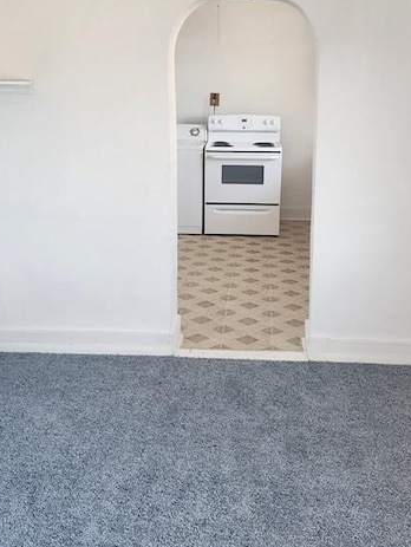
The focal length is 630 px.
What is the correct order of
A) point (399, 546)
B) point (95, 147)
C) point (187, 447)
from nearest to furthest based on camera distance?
point (399, 546) < point (187, 447) < point (95, 147)

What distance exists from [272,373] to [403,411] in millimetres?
662

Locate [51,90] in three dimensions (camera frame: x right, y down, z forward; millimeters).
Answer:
(-777, -924, 3105)

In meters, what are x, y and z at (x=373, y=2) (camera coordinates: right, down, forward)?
(0.80, -1.28, 2.87)

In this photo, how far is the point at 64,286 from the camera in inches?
135

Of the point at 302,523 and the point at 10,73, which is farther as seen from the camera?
the point at 10,73

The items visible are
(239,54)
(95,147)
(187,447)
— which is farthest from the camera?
(239,54)

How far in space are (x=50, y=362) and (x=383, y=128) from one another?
2.09 meters

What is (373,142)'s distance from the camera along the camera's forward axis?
10.0 ft

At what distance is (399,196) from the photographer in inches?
123

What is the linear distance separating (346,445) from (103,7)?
2.29 metres

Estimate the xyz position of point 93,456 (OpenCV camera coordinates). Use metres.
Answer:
(-0.45, 0.72, 2.59)

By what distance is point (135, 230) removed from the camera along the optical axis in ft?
10.8

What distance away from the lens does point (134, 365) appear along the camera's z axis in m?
3.33

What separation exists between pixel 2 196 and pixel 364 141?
188 cm

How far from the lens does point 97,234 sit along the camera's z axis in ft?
10.9

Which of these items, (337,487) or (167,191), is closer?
(337,487)

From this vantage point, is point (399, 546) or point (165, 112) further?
point (165, 112)

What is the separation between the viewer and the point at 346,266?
3.26 metres

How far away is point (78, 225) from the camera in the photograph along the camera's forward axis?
130 inches

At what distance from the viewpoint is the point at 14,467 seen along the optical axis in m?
2.53

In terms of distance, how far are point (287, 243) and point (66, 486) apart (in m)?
3.50

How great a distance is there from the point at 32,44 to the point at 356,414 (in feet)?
7.70
